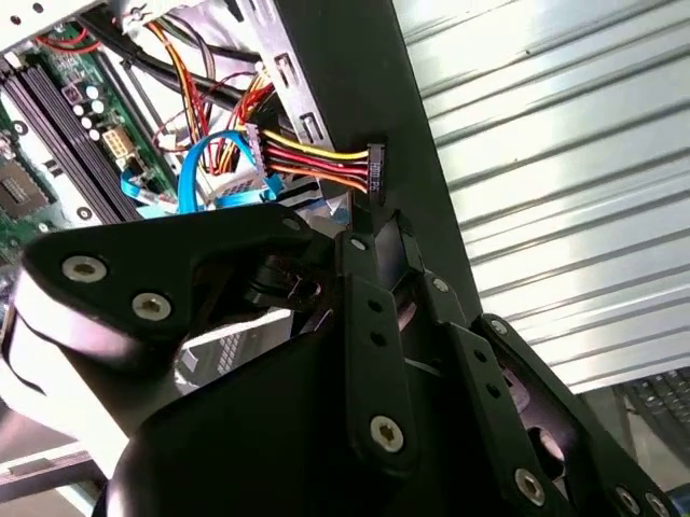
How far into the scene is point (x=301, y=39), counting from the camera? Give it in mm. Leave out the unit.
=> 143
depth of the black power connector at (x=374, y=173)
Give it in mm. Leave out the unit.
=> 151
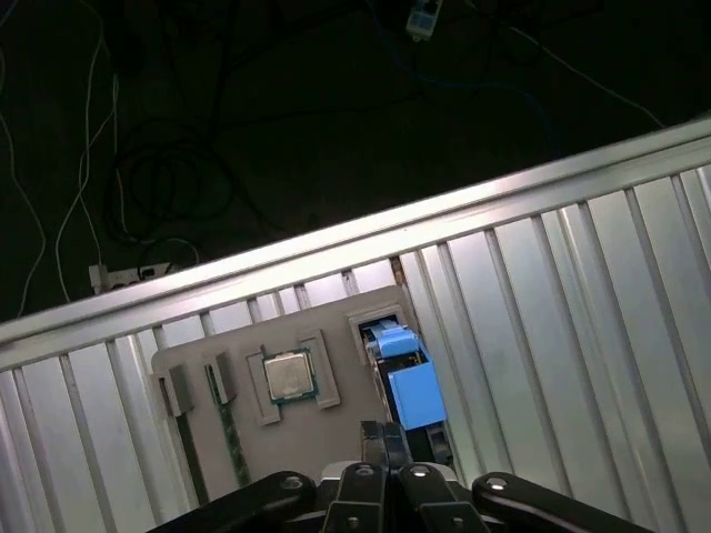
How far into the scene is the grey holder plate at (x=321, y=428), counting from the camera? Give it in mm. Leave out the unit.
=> 342
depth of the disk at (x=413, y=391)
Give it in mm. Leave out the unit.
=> 193
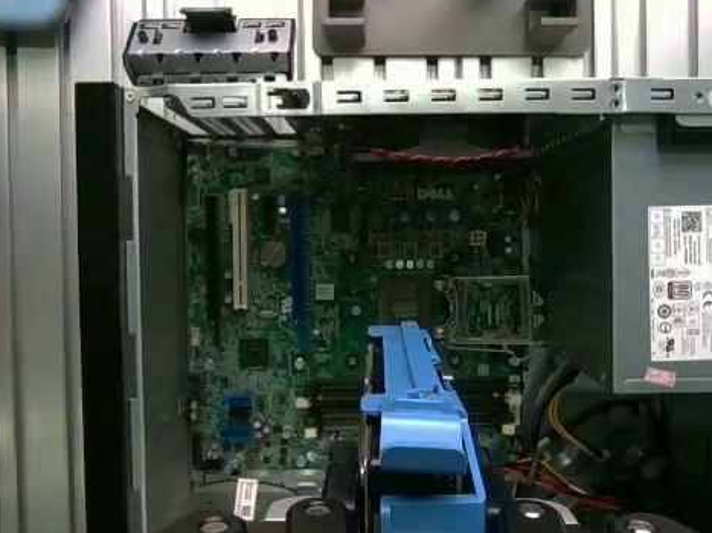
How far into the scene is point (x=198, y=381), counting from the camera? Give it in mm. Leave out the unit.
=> 436
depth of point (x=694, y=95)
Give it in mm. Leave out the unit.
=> 276
